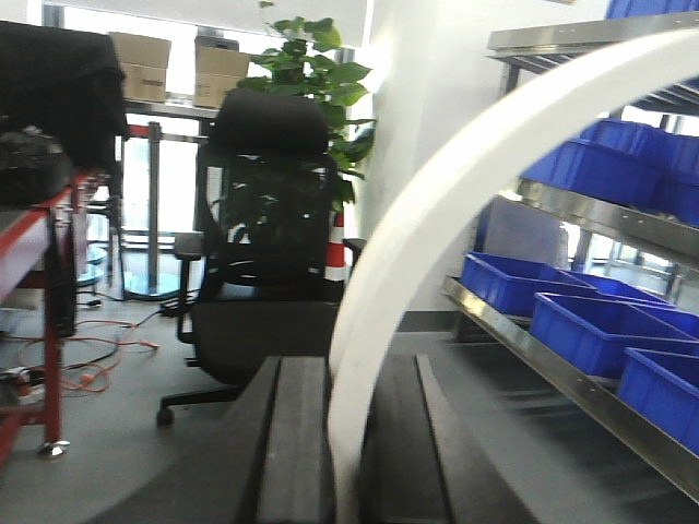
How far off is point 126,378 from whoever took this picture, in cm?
Approximately 216.5 cm.
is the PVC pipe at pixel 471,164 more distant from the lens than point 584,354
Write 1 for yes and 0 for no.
0
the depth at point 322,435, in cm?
Close to 8.1 cm.
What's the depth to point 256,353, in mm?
1564 mm, roughly.
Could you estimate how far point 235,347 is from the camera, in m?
Its depth is about 1.590 m.
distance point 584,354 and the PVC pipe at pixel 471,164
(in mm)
Best guess: 1900 mm.
